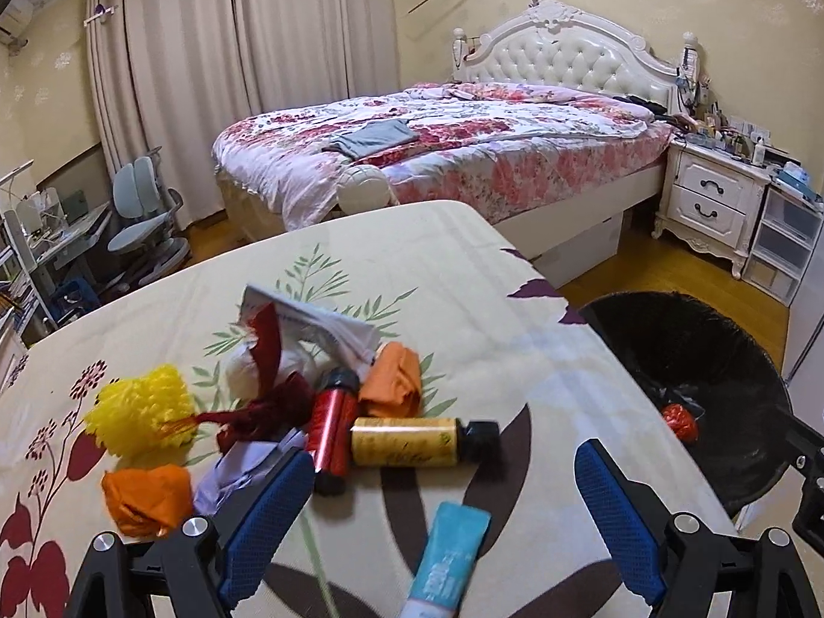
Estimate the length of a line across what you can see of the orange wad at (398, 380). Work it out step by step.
True span ≈ 3.2 cm
Opposite edges: (363, 380), (421, 380)
Apparent span = 421 - 363 = 58 px
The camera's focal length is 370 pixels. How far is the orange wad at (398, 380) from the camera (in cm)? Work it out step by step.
Distance = focal length × true span / apparent span = 370 × 3.2 / 58 = 20.4 cm
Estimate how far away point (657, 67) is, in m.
1.328
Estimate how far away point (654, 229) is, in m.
1.673
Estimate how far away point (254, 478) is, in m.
0.153
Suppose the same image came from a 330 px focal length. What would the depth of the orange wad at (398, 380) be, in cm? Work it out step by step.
Distance = focal length × true span / apparent span = 330 × 3.2 / 58 = 18.2 cm
